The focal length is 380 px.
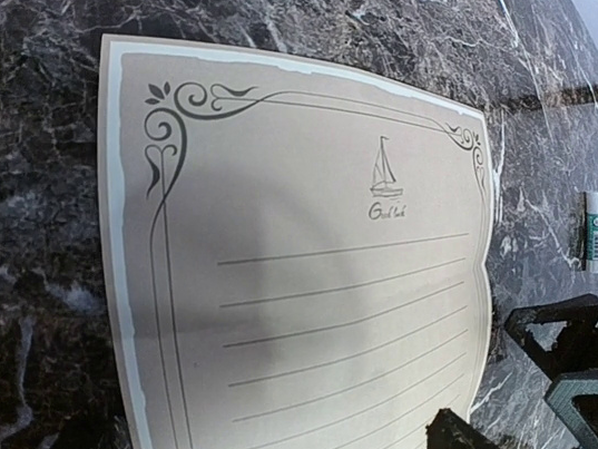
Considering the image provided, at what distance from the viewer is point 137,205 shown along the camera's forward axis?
0.09 metres

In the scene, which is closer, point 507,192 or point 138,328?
point 138,328

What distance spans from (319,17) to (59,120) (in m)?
0.10

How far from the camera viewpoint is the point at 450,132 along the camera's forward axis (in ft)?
0.57

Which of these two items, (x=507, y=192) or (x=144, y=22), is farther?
(x=507, y=192)

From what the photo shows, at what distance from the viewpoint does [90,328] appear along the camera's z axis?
0.283 ft

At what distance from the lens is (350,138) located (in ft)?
0.44

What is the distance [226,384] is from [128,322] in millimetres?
37

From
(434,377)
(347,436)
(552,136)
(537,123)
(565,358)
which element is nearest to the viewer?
(347,436)

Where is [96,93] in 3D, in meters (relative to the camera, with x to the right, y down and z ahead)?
(-0.052, -0.035, 0.086)

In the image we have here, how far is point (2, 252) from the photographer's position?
0.240ft

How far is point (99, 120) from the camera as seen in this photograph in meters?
0.09

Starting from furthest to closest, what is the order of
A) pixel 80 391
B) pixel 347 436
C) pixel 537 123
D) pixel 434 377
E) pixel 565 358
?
pixel 537 123, pixel 565 358, pixel 434 377, pixel 347 436, pixel 80 391

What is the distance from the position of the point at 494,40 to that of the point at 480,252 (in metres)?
0.14

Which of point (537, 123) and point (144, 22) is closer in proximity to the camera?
point (144, 22)

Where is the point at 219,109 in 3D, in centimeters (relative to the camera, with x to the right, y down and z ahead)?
(-2.3, -3.3, 10.6)

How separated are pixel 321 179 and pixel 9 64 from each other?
101mm

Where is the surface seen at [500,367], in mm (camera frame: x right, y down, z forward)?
(136, 93, 220)

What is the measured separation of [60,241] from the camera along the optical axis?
82 mm

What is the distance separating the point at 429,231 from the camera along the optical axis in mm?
161

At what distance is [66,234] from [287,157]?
70 millimetres

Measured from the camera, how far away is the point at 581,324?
205 mm

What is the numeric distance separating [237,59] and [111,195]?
2.18 inches
